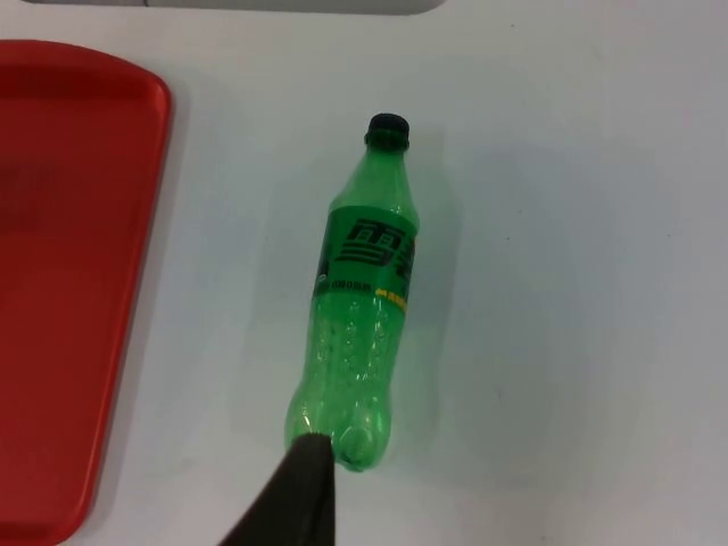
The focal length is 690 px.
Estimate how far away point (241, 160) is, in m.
0.528
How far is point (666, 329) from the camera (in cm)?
45.6
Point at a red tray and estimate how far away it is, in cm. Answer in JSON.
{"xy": [84, 116], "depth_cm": 55.0}
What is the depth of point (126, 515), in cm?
43.5
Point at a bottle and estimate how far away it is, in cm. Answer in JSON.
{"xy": [339, 400], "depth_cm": 39.9}
